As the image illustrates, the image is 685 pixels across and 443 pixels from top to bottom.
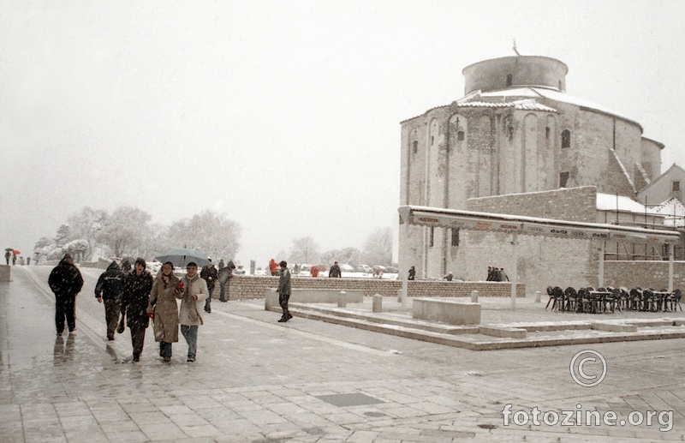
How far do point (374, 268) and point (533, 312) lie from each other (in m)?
52.4

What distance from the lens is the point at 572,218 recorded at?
119 feet

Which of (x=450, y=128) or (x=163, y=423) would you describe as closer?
(x=163, y=423)

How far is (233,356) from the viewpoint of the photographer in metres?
9.63

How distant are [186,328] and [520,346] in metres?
6.87

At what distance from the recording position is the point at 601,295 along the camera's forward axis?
20.7 meters

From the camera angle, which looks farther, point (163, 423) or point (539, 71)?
point (539, 71)

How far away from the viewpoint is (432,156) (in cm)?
5247

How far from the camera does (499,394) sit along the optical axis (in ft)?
24.0

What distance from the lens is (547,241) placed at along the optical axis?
128ft

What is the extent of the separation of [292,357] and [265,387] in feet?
8.42

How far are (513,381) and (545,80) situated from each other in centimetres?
5503

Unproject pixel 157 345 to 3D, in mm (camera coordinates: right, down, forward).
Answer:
(-3397, 2286, 10820)

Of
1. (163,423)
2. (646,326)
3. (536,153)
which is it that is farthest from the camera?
(536,153)

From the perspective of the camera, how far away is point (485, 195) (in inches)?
2018

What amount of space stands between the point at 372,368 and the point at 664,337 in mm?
9638

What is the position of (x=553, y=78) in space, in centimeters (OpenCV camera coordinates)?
(2095, -1420, 5834)

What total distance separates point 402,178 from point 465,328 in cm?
4476

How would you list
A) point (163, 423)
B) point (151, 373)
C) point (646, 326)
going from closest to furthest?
1. point (163, 423)
2. point (151, 373)
3. point (646, 326)

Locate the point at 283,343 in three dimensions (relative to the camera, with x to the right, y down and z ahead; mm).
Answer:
(-1160, 2405, 11625)

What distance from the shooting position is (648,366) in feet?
33.0

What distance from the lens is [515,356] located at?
10867 mm
